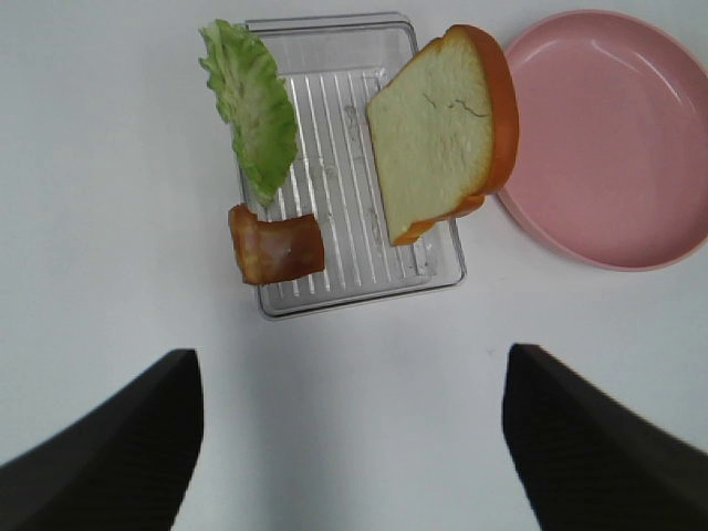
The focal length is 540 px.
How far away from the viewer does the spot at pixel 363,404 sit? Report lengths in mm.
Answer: 367 mm
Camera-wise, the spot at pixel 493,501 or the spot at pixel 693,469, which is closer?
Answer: the spot at pixel 693,469
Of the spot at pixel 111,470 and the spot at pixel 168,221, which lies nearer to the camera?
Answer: the spot at pixel 111,470
